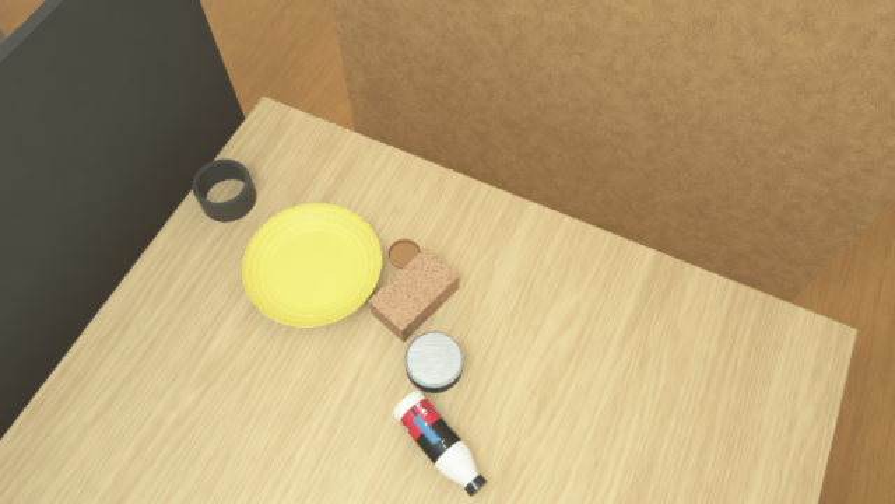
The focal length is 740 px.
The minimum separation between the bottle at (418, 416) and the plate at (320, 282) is 6 inches.
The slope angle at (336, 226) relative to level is 20°.
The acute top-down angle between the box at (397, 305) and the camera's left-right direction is 47°.
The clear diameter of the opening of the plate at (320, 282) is 8 inches.
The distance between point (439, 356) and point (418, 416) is 4 inches.
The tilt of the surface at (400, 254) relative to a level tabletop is 1°.
